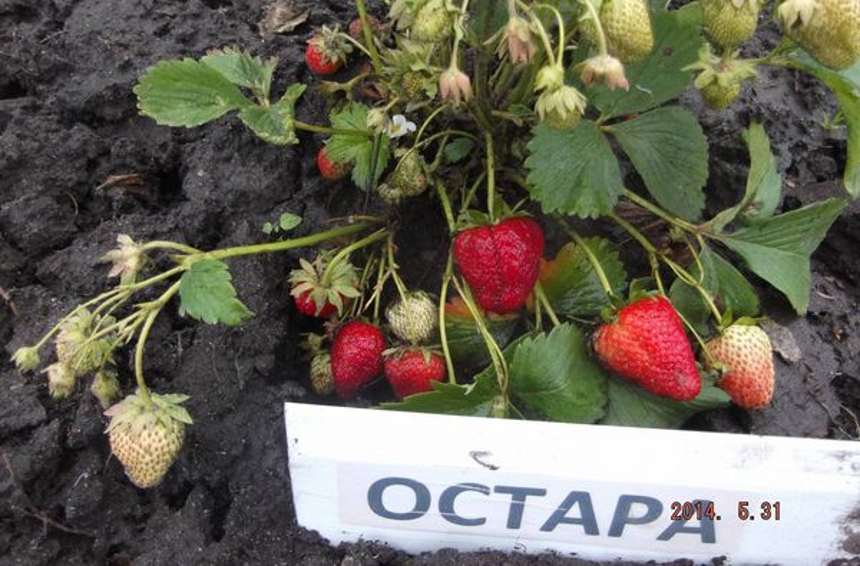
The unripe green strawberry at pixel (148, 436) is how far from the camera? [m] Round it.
0.46
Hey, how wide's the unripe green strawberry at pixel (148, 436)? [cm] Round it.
3
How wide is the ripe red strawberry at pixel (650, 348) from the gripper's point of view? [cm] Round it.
3
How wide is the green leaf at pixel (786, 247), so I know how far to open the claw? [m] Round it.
0.05
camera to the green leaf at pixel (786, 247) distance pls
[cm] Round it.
54
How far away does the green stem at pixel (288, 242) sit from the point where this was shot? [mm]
519
